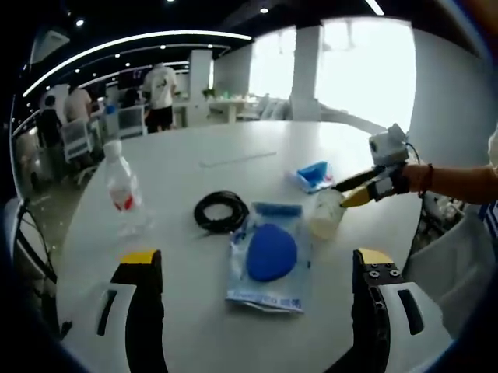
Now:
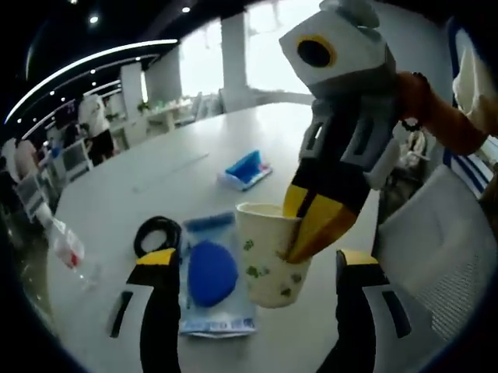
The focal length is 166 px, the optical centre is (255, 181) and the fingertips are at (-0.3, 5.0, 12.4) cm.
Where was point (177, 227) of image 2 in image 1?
[244, 206]
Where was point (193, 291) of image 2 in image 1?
[250, 264]
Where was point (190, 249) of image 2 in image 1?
[255, 228]
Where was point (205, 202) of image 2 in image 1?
[272, 193]
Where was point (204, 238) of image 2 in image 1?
[270, 222]
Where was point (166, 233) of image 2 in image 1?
[232, 209]
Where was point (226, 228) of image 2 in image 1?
[292, 219]
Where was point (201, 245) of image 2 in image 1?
[267, 227]
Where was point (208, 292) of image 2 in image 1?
[264, 269]
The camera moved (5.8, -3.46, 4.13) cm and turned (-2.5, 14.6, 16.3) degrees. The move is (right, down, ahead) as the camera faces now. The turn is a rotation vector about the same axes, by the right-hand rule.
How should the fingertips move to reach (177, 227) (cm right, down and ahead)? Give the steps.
Same point in image 1: (244, 206)
Lens distortion: too large to triangulate
Estimated depth ≈ 28.8 cm
Right of the camera ≈ -15.3 cm
Down from the camera ≈ 8.9 cm
From the fingertips = (right, down, depth) - fingertips = (-15.3, 8.9, 28.8) - (-0.3, 5.0, 12.4) = (-15.0, 3.9, 16.4) cm
If I closed now, would that point be between the fingertips? no
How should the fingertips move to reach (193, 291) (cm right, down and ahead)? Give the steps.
Same point in image 1: (250, 264)
Lens distortion: too large to triangulate
Estimated depth ≈ 18.2 cm
Right of the camera ≈ -8.7 cm
Down from the camera ≈ 15.3 cm
From the fingertips = (right, down, depth) - fingertips = (-8.7, 15.3, 18.2) - (-0.3, 5.0, 12.4) = (-8.4, 10.3, 5.8) cm
If I closed now, would that point be between the fingertips? no
